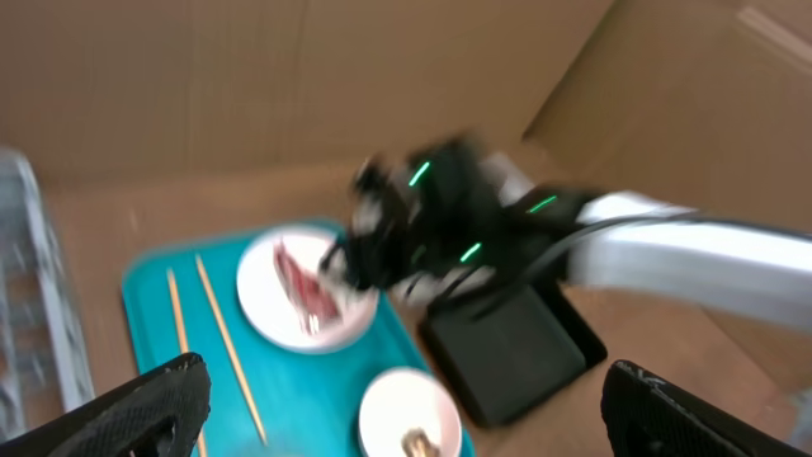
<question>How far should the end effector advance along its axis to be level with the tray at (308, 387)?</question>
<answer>about 28.1 centimetres</answer>
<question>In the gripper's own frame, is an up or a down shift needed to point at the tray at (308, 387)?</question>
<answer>down</answer>
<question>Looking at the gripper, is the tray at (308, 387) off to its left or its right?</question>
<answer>left</answer>
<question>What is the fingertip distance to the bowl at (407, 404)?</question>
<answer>about 43.3 centimetres</answer>
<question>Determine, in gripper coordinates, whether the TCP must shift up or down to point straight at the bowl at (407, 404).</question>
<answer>down</answer>
